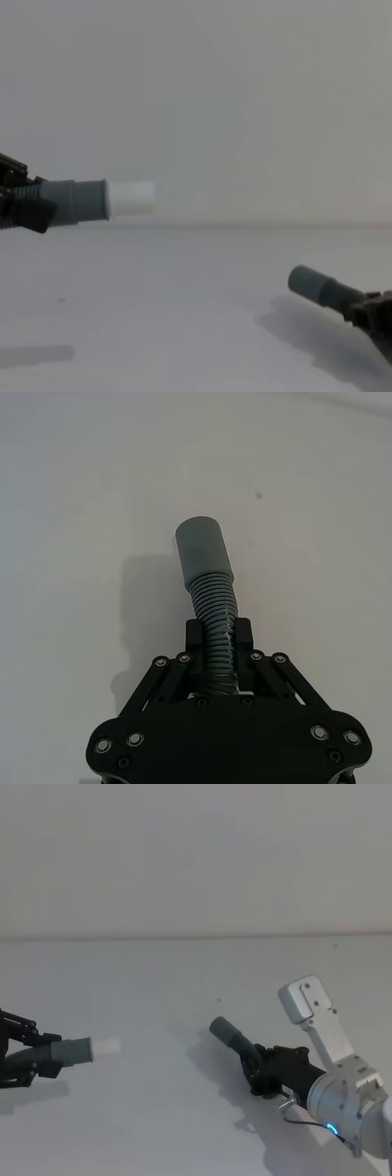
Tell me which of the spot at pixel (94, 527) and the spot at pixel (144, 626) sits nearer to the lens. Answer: the spot at pixel (144, 626)
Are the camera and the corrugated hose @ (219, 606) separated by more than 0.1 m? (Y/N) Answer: Y
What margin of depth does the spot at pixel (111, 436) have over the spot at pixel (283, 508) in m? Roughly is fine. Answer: 0.04 m
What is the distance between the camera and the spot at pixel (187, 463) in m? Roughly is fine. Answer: 0.25 m
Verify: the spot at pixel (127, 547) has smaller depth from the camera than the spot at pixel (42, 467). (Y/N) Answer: Y
